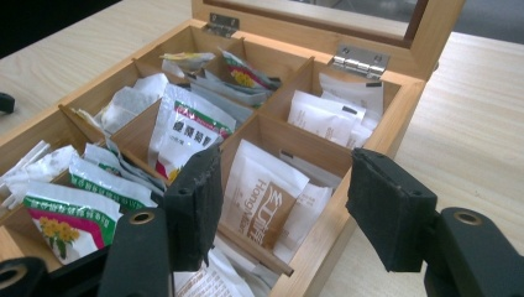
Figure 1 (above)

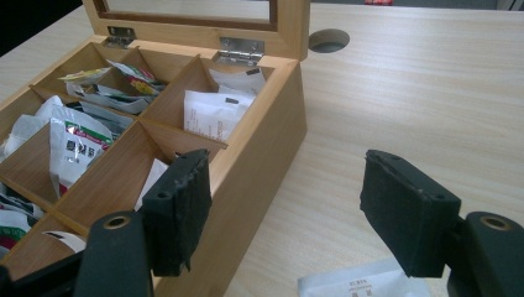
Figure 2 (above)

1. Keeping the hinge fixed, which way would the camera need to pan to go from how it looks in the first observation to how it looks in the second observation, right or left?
right
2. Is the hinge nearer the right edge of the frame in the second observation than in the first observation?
no
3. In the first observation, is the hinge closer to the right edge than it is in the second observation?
yes
